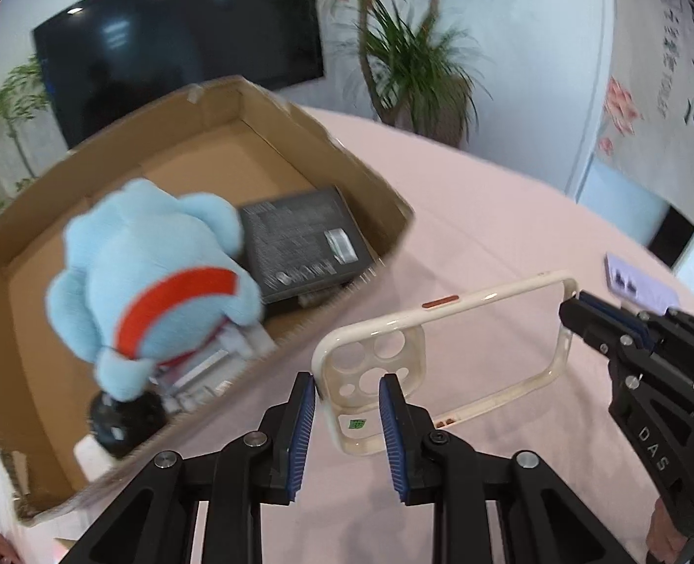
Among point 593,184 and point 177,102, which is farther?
point 593,184

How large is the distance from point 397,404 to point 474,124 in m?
1.765

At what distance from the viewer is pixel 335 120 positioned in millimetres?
664

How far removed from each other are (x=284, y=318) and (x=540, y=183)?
46.9 cm

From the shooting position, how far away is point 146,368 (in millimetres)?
157

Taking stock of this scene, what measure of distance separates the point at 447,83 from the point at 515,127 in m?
0.526

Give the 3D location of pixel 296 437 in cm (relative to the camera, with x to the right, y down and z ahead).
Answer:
(-1.5, 4.5, 7.9)

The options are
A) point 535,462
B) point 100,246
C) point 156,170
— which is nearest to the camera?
point 535,462

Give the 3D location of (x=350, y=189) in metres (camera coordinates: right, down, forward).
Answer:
(0.004, -0.093, 0.296)

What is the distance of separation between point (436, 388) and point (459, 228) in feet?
0.680

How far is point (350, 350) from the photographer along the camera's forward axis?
5.51 inches

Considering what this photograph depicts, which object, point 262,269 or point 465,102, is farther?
point 465,102

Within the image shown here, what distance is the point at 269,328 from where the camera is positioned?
25.1 cm

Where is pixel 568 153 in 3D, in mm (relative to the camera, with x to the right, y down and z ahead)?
(1184, -705, 1191)

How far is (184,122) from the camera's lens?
33.4cm

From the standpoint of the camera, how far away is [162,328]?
0.539ft

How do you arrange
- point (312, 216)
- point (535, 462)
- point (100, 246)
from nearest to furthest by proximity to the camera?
point (535, 462), point (100, 246), point (312, 216)

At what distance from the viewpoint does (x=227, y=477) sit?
55 millimetres

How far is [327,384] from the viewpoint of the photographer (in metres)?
0.129

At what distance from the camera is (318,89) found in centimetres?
133.4

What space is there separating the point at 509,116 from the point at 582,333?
1.645 metres

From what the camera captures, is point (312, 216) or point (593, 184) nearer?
point (312, 216)

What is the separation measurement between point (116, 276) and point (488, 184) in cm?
48.1
